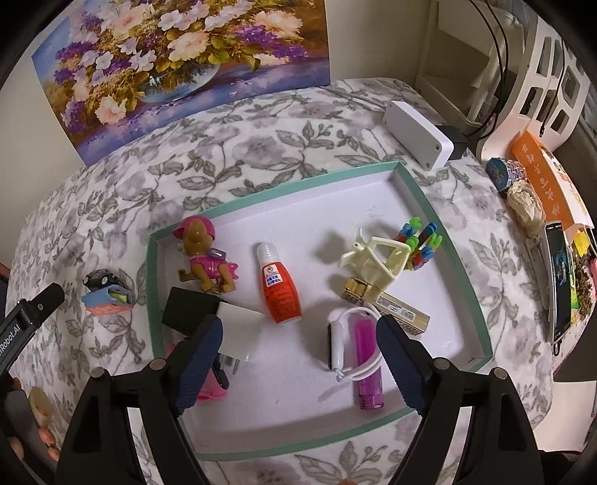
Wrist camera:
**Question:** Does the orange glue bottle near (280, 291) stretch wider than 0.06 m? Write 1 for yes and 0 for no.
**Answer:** 0

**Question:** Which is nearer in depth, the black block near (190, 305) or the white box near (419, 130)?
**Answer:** the black block

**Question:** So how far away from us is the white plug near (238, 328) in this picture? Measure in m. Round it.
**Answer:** around 0.17 m

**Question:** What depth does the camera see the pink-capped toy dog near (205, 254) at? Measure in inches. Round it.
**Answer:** around 8 in

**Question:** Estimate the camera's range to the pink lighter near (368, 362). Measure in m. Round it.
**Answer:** around 0.16 m

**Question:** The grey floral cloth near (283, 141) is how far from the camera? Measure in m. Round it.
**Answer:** around 0.29 m

